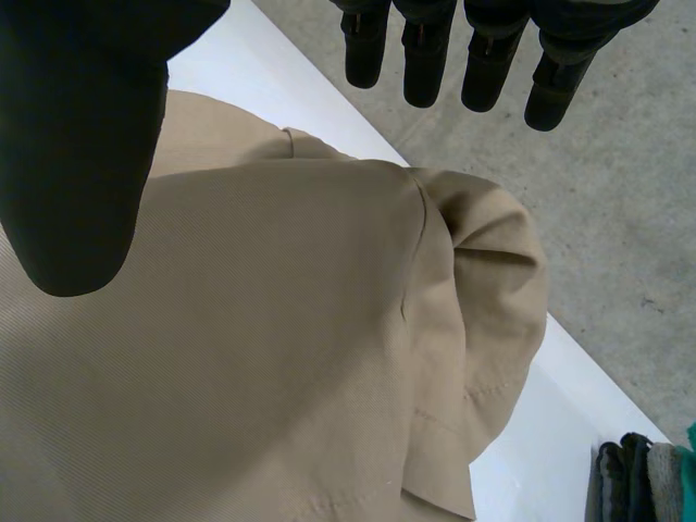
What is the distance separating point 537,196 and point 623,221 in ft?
0.37

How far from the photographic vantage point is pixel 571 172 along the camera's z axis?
579 mm

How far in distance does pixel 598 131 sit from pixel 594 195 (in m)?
0.08

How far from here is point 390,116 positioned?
0.70m

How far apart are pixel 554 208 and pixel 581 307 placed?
148mm

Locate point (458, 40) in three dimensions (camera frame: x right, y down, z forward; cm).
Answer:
(16.6, -31.6, 62.0)

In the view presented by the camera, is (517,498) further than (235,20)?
No

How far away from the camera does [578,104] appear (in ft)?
1.83

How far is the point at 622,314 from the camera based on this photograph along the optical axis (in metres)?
0.58

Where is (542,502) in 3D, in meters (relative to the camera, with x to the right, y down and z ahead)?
(0.151, 0.188, 0.324)

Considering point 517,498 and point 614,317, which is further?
point 614,317

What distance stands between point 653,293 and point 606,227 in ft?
0.34

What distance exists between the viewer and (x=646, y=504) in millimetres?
327

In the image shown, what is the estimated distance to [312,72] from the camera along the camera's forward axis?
0.73 metres

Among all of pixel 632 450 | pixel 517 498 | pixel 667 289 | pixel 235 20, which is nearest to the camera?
pixel 517 498

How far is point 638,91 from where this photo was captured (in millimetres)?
521

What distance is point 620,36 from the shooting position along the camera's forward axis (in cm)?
51.9

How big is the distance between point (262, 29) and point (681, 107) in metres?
0.61

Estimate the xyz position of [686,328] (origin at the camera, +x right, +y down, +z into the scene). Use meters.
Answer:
(0.443, 0.092, 0.548)

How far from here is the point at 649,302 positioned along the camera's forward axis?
0.56 m

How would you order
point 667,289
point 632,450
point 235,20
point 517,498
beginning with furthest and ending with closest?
point 235,20, point 667,289, point 632,450, point 517,498

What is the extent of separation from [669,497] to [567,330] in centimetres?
32.7

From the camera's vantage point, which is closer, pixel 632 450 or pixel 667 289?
pixel 632 450
